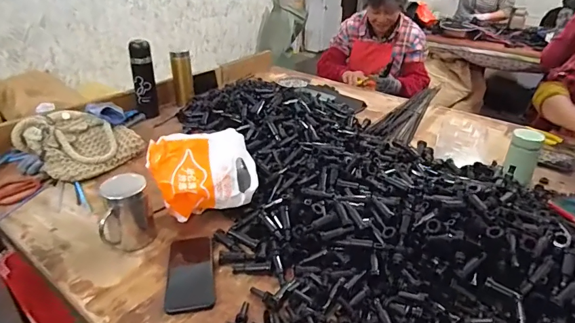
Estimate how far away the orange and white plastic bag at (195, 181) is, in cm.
77.8
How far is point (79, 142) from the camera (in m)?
0.919
